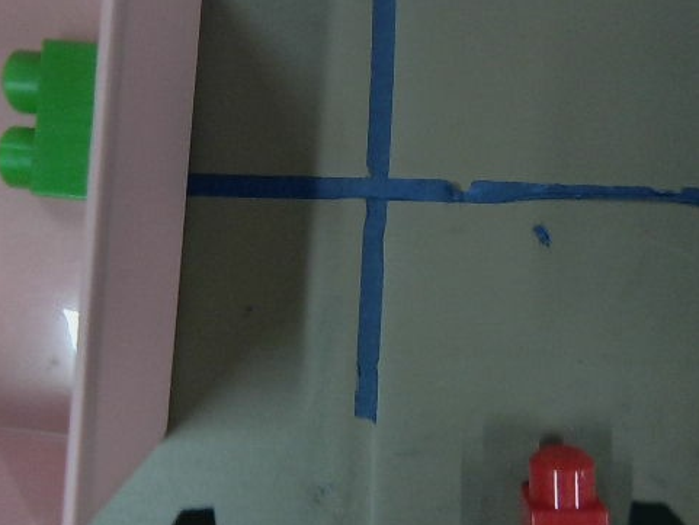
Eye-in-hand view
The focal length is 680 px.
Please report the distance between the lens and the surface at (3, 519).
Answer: 9.3 inches.
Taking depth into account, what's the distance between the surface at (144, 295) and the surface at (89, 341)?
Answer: 2.0 inches.
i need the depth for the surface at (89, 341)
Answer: 8.2 inches.
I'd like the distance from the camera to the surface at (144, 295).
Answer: 10.2 inches.
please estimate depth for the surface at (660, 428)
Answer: 11.4 inches.
